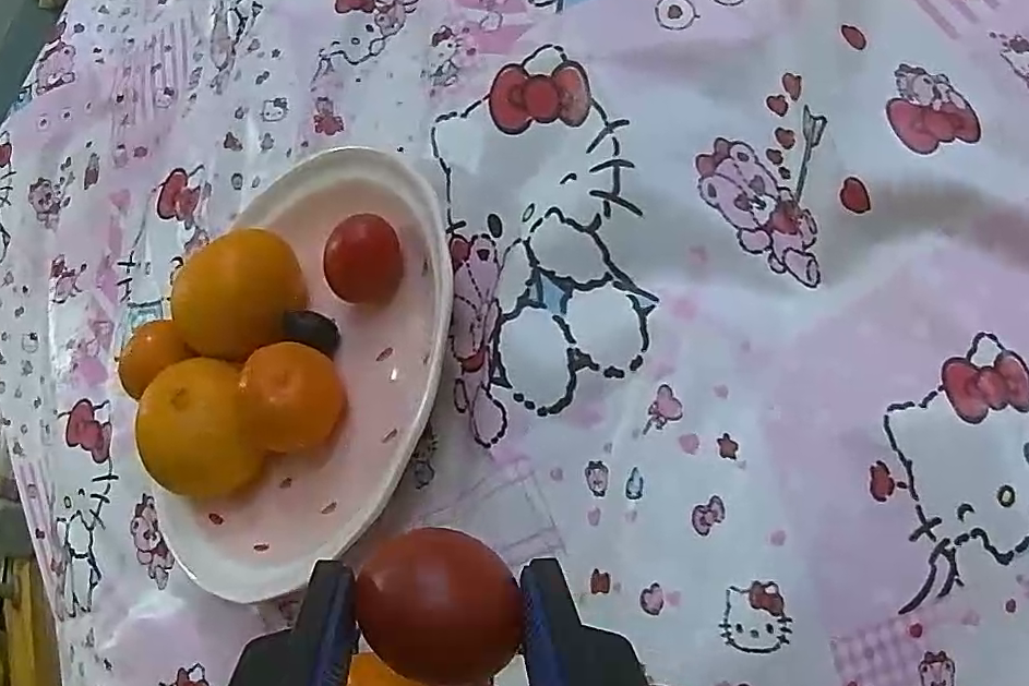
**Question:** In the camera's image, would moving the small orange near (193,445) straight to the left head it toward the red tomato near (363,253)?
**Answer:** No

**Question:** Sweeping a vertical line from the image's left edge toward its right, would it reach the red tomato near (363,253) before the small orange near (193,445)?
**Answer:** No

**Question:** Ranked by vertical place in the image, with rank 1 nearest the top edge, which of the small orange near (193,445) or the red tomato near (363,253) has the lower-numbered rank?
**Answer:** The red tomato

